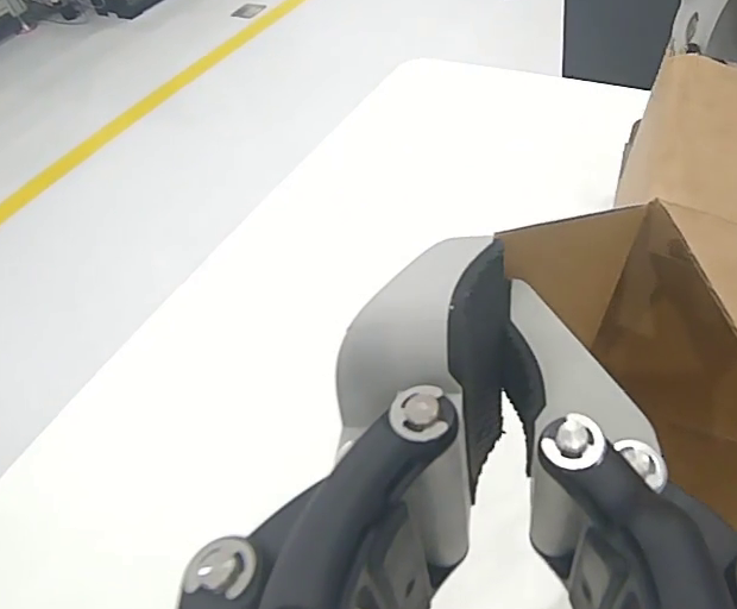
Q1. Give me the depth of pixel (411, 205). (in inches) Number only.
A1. 21.4

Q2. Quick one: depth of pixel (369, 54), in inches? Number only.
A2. 83.6

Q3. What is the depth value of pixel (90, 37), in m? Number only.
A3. 2.629

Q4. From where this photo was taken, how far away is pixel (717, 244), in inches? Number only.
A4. 4.6

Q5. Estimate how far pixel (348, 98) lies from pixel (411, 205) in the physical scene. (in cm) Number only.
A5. 154.1

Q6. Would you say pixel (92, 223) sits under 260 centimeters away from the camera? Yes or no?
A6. yes

